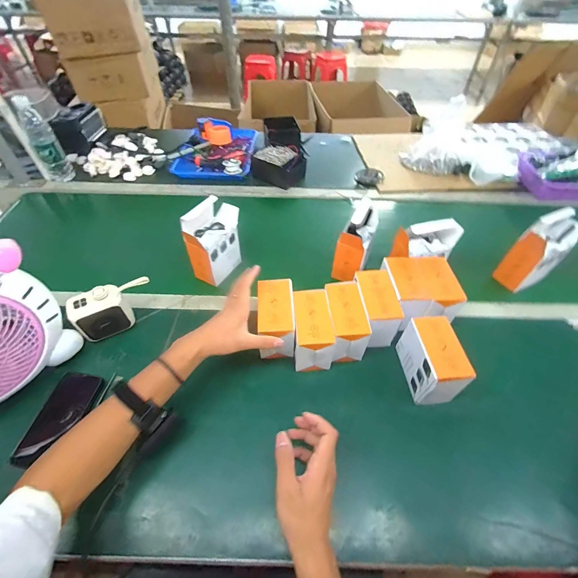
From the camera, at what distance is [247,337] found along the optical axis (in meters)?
0.490

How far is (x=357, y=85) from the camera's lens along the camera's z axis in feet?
6.402

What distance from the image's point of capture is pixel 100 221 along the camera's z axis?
1037mm

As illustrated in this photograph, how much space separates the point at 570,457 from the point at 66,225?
1.383 m

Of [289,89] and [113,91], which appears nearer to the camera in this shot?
[113,91]

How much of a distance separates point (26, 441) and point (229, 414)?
0.349 metres

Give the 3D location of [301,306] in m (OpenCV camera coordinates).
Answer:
(0.023, 0.030, 0.538)

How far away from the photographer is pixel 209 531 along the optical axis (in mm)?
419

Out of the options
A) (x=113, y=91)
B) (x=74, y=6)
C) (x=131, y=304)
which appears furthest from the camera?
(x=113, y=91)

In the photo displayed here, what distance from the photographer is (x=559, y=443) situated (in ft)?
1.533

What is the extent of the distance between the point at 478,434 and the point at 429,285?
26.3 centimetres

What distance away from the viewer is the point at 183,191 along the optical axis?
1.029 meters

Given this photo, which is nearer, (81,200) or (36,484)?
(36,484)

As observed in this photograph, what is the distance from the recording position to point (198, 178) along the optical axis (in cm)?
101.8

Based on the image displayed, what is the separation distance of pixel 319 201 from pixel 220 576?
0.923 meters

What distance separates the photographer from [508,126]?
1.330 m

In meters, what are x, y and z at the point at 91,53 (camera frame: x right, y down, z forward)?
(-0.916, -1.090, 1.410)

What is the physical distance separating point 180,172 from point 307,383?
2.696 ft

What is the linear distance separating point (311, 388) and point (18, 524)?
399mm

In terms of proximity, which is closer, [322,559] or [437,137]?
[322,559]

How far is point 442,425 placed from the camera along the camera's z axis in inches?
19.66

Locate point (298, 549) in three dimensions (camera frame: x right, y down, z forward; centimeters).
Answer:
(1.0, 29.0, 33.9)

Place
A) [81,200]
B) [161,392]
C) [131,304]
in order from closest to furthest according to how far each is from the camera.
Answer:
[161,392]
[131,304]
[81,200]
